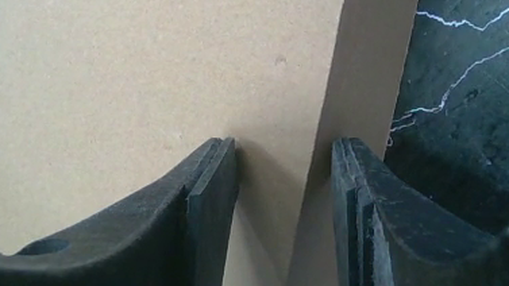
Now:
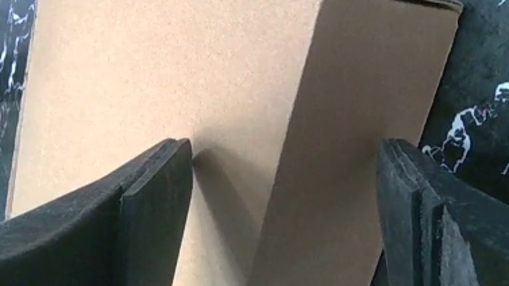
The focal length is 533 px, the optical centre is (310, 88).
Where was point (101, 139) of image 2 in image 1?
out of view
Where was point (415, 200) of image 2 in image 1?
on the gripper
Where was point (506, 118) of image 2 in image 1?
out of view
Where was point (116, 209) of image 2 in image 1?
on the gripper
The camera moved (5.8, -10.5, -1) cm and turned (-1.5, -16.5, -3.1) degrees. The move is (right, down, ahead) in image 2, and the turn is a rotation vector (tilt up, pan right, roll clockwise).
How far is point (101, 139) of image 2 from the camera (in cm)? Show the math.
Same point in image 1: out of view, so can't triangulate
Depth ≈ 20.0 cm
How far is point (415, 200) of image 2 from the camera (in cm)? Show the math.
Same point in image 1: it moves with the camera, so can't triangulate
Depth ≈ 10.2 cm
